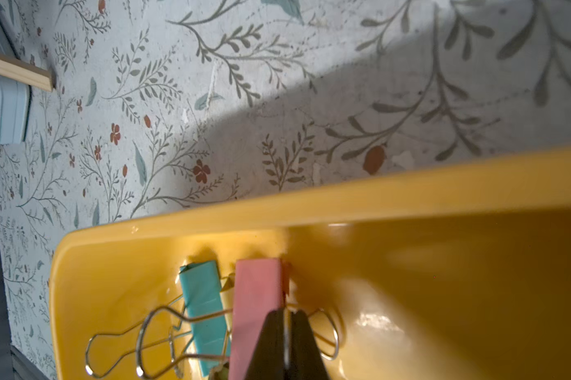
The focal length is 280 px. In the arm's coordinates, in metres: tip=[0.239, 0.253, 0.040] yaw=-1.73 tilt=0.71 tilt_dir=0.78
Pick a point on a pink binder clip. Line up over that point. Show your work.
Pink binder clip: pixel (254, 310)
Where the gripper would land: (327, 292)
Error right in the picture ≈ -0.014 m
Error up in the picture ≈ 0.002 m
Picture right, in the arm's axes = (cos(yaw), sin(yaw)) = (cos(-1.73), sin(-1.73)) = (-0.159, -0.987)
Picture up, in the arm's axes = (-sin(yaw), cos(yaw)) = (0.987, -0.159)
Move = error right × picture right + error up × picture up = -0.014 × (-0.159, -0.987) + 0.002 × (0.987, -0.159) = (0.004, 0.013) m
Goal = tip + move = (0.239, 0.253) + (0.004, 0.013) = (0.243, 0.266) m
Distance to move = √(0.004² + 0.013²) = 0.014 m
Lined up already (within 0.02 m)? 0.014 < 0.02, so yes
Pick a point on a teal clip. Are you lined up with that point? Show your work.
Teal clip: pixel (203, 310)
Where the gripper would land: (327, 292)
Error right in the picture ≈ -0.065 m
Error up in the picture ≈ -0.023 m
Picture right, in the arm's axes = (cos(yaw), sin(yaw)) = (cos(-1.73), sin(-1.73)) = (-0.159, -0.987)
Picture up, in the arm's axes = (-sin(yaw), cos(yaw)) = (0.987, -0.159)
Move = error right × picture right + error up × picture up = -0.065 × (-0.159, -0.987) + (-0.023) × (0.987, -0.159) = (-0.012, 0.068) m
Goal = tip + move = (0.239, 0.253) + (-0.012, 0.068) = (0.227, 0.321) m
Distance to move = √((-0.012)² + 0.068²) = 0.069 m
Lined up (within 0.02 m)? 0.069 ≥ 0.02, so no
